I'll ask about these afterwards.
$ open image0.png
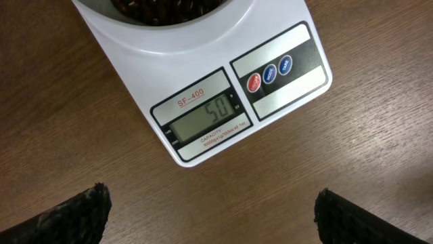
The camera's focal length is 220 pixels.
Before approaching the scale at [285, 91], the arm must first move fifty-seven millimetres right and fourteen millimetres up.
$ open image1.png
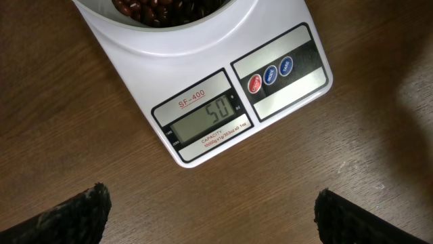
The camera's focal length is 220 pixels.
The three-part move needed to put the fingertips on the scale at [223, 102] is six millimetres right, eight millimetres up and ninety-eight millimetres forward.
